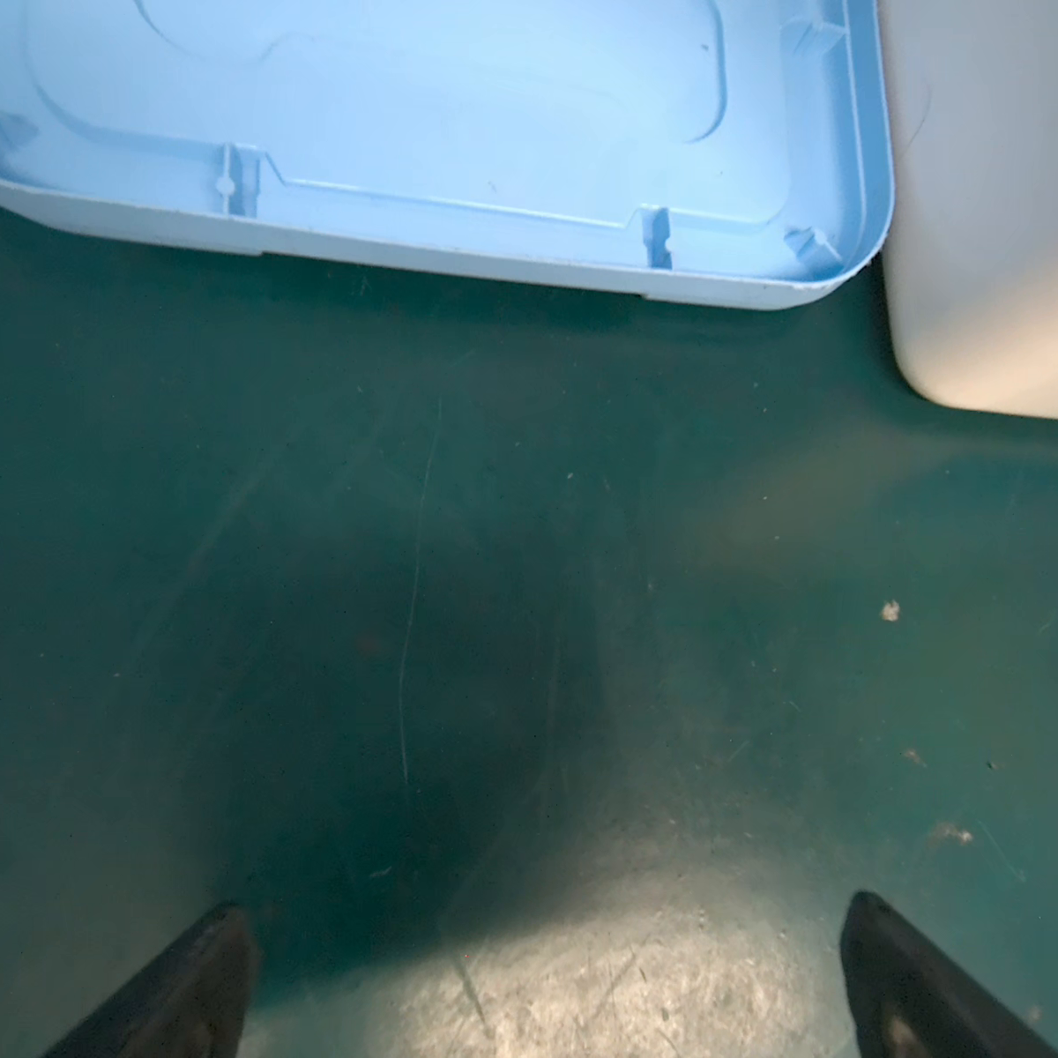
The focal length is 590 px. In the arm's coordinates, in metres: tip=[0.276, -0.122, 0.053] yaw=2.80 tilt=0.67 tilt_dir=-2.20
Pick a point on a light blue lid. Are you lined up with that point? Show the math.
Light blue lid: pixel (651, 148)
Where the gripper would land if lowered straight down: (497, 832)
Error right in the image ≈ 0.039 m
Error up in the image ≈ 0.164 m
Image right, in the arm's axes = (cos(yaw), sin(yaw)) = (cos(2.80), sin(2.80)) = (-0.942, 0.335)
Image up, in the arm's axes = (-sin(yaw), cos(yaw)) = (-0.335, -0.942)
Move = error right × image right + error up × image up = 0.039 × (-0.942, 0.335) + 0.164 × (-0.335, -0.942) = (-0.092, -0.141) m
Target = tip + move = (0.276, -0.122) + (-0.092, -0.141) = (0.184, -0.263) m
Distance to move = √((-0.092)² + (-0.141)²) = 0.168 m
Lined up (within 0.02 m)? 0.168 ≥ 0.02, so no
